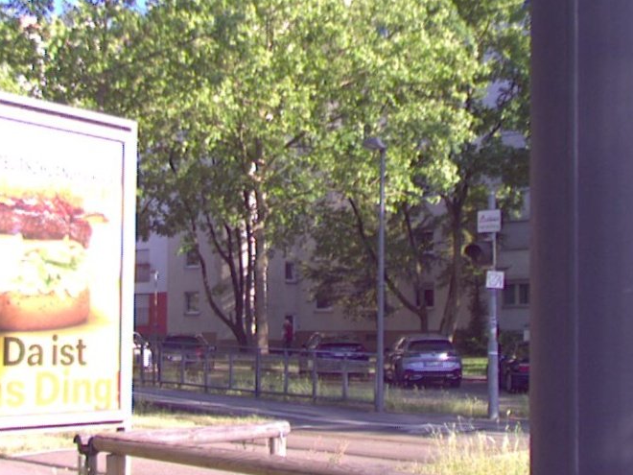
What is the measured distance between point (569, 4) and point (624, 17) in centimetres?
12

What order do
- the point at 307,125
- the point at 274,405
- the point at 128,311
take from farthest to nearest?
the point at 307,125
the point at 274,405
the point at 128,311

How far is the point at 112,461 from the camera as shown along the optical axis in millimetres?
9991

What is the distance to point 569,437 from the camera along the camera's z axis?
1270 centimetres

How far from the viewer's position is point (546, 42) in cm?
216

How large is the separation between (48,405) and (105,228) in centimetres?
116

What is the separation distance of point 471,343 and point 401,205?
924 centimetres

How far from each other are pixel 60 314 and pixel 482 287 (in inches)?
1596

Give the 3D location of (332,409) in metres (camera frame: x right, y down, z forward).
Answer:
(0.26, 2.98, 16.97)

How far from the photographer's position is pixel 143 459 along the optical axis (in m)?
10.4

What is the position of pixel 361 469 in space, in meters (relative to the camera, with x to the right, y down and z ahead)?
(0.44, 2.29, 9.62)

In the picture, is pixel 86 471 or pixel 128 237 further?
pixel 86 471

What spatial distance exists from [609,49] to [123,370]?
15.1 feet

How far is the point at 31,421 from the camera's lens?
18.2ft

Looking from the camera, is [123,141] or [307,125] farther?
[307,125]

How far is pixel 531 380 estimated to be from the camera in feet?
77.6

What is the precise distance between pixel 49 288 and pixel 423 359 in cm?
2082

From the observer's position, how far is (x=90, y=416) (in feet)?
19.1

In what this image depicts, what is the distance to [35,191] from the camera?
5676 mm

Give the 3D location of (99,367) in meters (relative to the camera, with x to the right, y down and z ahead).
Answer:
(-1.39, 0.80, 5.96)

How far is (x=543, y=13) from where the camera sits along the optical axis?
2152mm

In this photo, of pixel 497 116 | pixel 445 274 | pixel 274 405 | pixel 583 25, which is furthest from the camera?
pixel 445 274
